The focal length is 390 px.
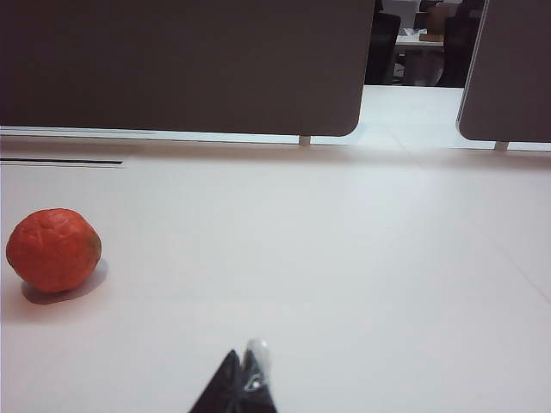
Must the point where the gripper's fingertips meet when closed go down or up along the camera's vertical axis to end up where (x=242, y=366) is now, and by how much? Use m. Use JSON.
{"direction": "down", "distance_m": 0.085}

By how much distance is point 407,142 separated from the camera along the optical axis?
0.850 metres

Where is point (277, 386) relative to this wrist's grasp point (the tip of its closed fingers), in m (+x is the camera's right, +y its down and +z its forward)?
(0.007, 0.094, 0.189)

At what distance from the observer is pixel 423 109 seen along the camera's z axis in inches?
45.55

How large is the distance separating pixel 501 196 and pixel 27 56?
83.6 cm

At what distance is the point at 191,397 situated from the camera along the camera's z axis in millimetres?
274

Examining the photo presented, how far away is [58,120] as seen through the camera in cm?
75.9

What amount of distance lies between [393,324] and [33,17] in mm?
745

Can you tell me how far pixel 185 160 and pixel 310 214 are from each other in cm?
28.2

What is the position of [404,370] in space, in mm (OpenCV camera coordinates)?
(95, 127, 303)

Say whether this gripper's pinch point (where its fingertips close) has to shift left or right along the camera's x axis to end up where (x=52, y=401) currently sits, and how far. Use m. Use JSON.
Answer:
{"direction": "left", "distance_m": 0.146}

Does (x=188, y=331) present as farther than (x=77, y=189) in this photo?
No

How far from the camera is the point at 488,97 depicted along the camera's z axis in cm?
76.1

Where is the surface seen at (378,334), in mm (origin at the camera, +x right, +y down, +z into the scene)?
(83, 110, 335)

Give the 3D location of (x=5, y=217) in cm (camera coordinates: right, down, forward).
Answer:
(-34.1, 1.5, 48.7)

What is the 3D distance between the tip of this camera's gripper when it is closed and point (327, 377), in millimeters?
223

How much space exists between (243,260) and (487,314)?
0.243m

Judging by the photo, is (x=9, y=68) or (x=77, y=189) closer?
(x=77, y=189)

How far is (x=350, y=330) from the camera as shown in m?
0.338

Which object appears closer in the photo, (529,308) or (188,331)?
(188,331)

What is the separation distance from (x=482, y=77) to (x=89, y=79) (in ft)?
2.400

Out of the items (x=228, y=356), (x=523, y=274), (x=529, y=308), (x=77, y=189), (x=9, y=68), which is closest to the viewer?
(x=228, y=356)

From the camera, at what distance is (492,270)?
427 mm

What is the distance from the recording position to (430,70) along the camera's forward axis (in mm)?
4239

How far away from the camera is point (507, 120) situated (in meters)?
0.785

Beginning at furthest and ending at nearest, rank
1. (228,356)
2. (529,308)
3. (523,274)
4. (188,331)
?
(523,274)
(529,308)
(188,331)
(228,356)

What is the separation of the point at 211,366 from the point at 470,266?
11.84 inches
